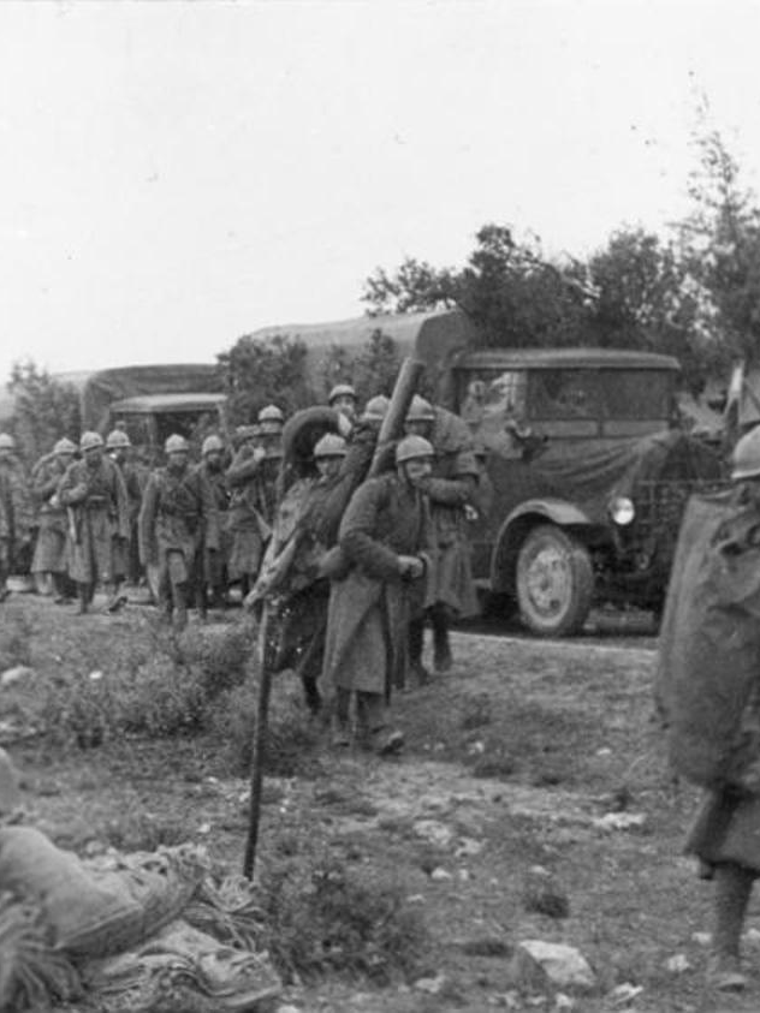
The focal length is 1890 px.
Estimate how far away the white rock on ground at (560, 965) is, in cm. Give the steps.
Endpoints: (515, 960), (594, 972)
Real size ≈ 24.8 cm
Size in pixels = √((594 - 515)² + (972 - 960)²) = 80 px
Depth = focal length · real size / size in pixels = 1890 · 24.8 / 80 = 585.9 cm
